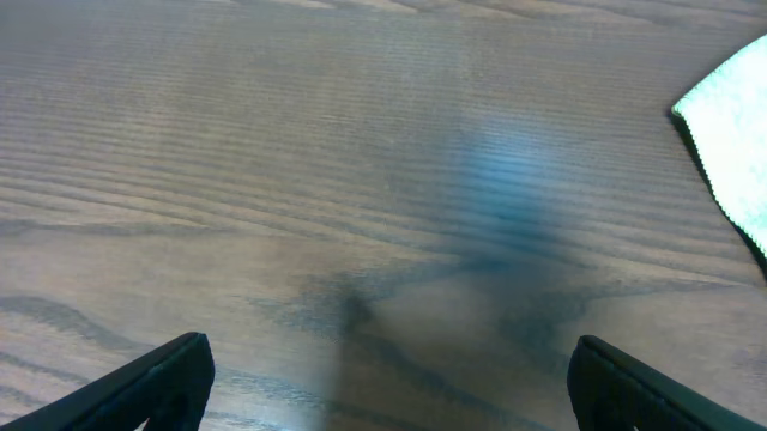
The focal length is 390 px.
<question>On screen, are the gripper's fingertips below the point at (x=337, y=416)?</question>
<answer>no</answer>
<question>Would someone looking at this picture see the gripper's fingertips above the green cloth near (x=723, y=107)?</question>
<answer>no</answer>
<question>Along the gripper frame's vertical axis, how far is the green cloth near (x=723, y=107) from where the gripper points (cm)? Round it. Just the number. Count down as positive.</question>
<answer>-3</answer>
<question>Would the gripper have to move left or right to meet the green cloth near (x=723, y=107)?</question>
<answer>right</answer>
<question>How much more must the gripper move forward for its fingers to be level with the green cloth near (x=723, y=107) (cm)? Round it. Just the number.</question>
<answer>16</answer>
